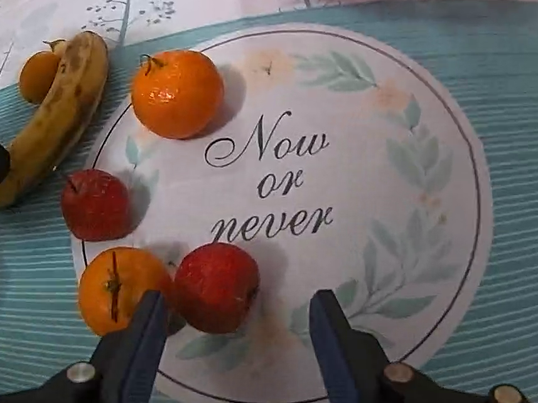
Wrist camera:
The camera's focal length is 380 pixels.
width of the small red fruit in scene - 0.029 metres
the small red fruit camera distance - 0.126 metres
